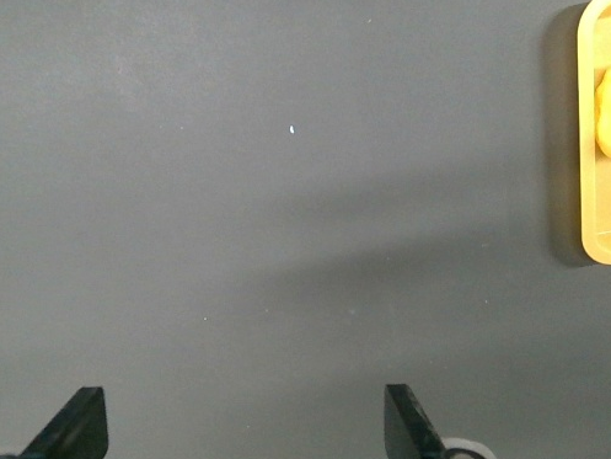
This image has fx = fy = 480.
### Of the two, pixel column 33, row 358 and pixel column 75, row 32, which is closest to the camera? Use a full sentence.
Between pixel column 33, row 358 and pixel column 75, row 32, the one more in the foreground is pixel column 75, row 32.

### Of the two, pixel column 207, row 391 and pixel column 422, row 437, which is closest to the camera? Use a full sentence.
Between pixel column 207, row 391 and pixel column 422, row 437, the one more in the foreground is pixel column 422, row 437.

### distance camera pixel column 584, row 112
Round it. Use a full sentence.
Seen from the camera, pixel column 584, row 112 lies at a depth of 18 in.

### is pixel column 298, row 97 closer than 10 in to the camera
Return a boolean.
false

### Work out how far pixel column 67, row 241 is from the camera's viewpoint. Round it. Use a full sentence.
Along the camera's viewing axis, pixel column 67, row 241 is 19 in out.

